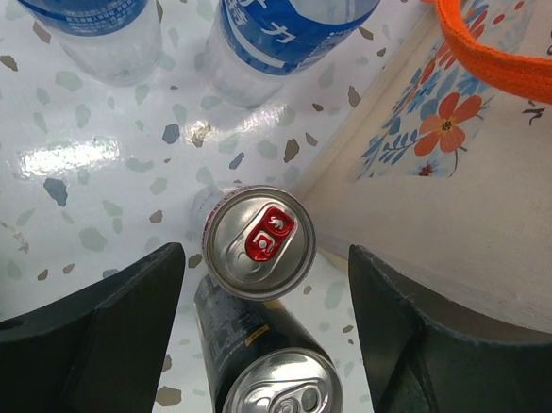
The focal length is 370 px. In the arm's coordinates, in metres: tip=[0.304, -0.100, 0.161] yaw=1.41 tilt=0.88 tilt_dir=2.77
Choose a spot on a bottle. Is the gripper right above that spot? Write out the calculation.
Bottle: pixel (284, 11)
Going straight down, the gripper lands at: (257, 245)
Offset right in the image ≈ 0.004 m
Offset up in the image ≈ 0.092 m
Image right, in the arm's axes = (cos(yaw), sin(yaw)) = (cos(1.41), sin(1.41)) = (0.160, 0.987)
Image up, in the arm's axes = (-sin(yaw), cos(yaw)) = (-0.987, 0.160)
Move = offset right * image right + offset up * image up = 0.004 * (0.160, 0.987) + 0.092 * (-0.987, 0.160) = (-0.090, 0.019) m
Target = tip + move = (0.304, -0.100) + (-0.090, 0.019) = (0.214, -0.081) m
Distance to move = sqrt((-0.090)^2 + 0.019^2) = 0.092 m
Lined up (within 0.02 m)? 0.092 >= 0.02, so no
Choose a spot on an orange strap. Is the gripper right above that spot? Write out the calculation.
Orange strap: pixel (536, 78)
Going straight down, the gripper lands at: (257, 245)
Offset right in the image ≈ 0.085 m
Offset up in the image ≈ 0.063 m
Image right, in the arm's axes = (cos(yaw), sin(yaw)) = (cos(1.41), sin(1.41)) = (0.160, 0.987)
Image up, in the arm's axes = (-sin(yaw), cos(yaw)) = (-0.987, 0.160)
Move = offset right * image right + offset up * image up = 0.085 * (0.160, 0.987) + 0.063 * (-0.987, 0.160) = (-0.049, 0.094) m
Target = tip + move = (0.304, -0.100) + (-0.049, 0.094) = (0.255, -0.006) m
Distance to move = sqrt((-0.049)^2 + 0.094^2) = 0.106 m
Lined up (within 0.02 m)? 0.106 >= 0.02, so no
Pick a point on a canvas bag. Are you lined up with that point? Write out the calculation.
Canvas bag: pixel (456, 184)
Going straight down, the gripper lands at: (257, 245)
Offset right in the image ≈ 0.088 m
Offset up in the image ≈ 0.027 m
Image right, in the arm's axes = (cos(yaw), sin(yaw)) = (cos(1.41), sin(1.41)) = (0.160, 0.987)
Image up, in the arm's axes = (-sin(yaw), cos(yaw)) = (-0.987, 0.160)
Move = offset right * image right + offset up * image up = 0.088 * (0.160, 0.987) + 0.027 * (-0.987, 0.160) = (-0.013, 0.091) m
Target = tip + move = (0.304, -0.100) + (-0.013, 0.091) = (0.291, -0.009) m
Distance to move = sqrt((-0.013)^2 + 0.091^2) = 0.092 m
Lined up (within 0.02 m)? 0.092 >= 0.02, so no
